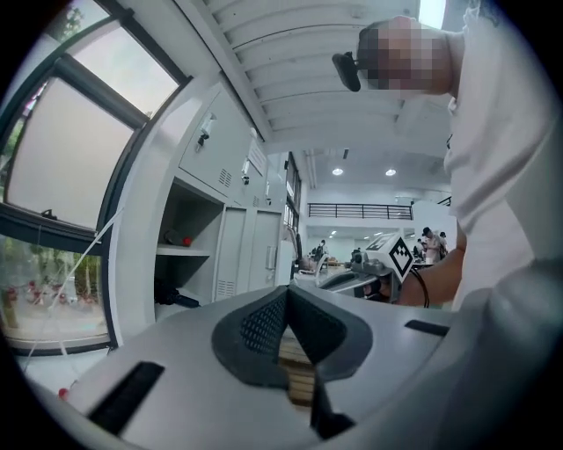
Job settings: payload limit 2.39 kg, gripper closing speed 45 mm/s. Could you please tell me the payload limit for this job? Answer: The payload limit is 2.39 kg.
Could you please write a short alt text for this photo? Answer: Fisheye view past dark gripper fingers into a bright white room with a person standing on the right.
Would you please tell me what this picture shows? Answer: A wide-angle view from a gripper shows a person in a light top on the right, pale lockers and large windows on the left, and a railing with more people in the background.
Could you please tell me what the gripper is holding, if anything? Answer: Nothing that can be clearly seen
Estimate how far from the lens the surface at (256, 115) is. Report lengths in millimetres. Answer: 1419 millimetres
